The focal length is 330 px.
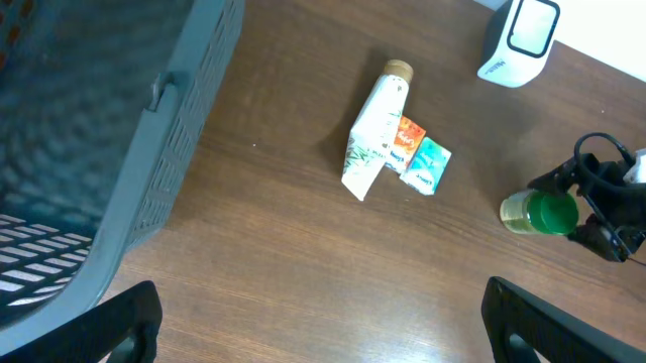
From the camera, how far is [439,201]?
52.1cm

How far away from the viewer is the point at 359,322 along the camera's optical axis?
46.9 cm

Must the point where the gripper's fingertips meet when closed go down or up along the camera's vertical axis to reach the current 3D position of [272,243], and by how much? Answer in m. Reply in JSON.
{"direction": "down", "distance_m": 0.052}

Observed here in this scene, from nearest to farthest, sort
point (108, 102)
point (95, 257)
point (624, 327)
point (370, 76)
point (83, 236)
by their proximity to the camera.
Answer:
point (95, 257), point (83, 236), point (108, 102), point (370, 76), point (624, 327)

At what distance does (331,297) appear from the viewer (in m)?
0.466

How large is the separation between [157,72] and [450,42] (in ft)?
1.550

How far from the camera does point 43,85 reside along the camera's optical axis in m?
0.414

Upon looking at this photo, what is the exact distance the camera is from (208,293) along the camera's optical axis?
0.432 m

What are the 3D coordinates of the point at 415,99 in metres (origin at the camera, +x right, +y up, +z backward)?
(0.149, 0.136, -0.537)

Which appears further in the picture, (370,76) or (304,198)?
(370,76)

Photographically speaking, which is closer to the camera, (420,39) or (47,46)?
(47,46)

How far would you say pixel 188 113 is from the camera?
301 millimetres

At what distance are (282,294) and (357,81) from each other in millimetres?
342

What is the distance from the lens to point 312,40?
51.2cm

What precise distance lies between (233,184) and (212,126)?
0.087 metres

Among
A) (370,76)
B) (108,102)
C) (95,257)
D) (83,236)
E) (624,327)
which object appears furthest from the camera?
(624,327)

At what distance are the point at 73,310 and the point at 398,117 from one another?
1.390 ft

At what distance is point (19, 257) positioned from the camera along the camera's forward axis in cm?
28.2

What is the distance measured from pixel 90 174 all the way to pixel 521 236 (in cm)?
64.7

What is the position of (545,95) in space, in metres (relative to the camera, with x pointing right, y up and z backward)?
(0.405, 0.160, -0.595)

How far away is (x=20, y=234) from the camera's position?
0.338 meters

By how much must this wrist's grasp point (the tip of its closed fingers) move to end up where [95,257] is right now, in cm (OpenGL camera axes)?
(-13.7, -1.2, -10.0)

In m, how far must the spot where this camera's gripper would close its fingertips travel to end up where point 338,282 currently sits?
0.392

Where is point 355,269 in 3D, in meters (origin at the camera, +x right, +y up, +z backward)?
(0.046, -0.127, -0.478)

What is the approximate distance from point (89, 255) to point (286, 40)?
0.413 meters

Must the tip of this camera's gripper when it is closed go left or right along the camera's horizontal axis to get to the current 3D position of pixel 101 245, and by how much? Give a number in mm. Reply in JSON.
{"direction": "left", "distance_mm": 134}

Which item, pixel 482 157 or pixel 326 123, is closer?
pixel 326 123
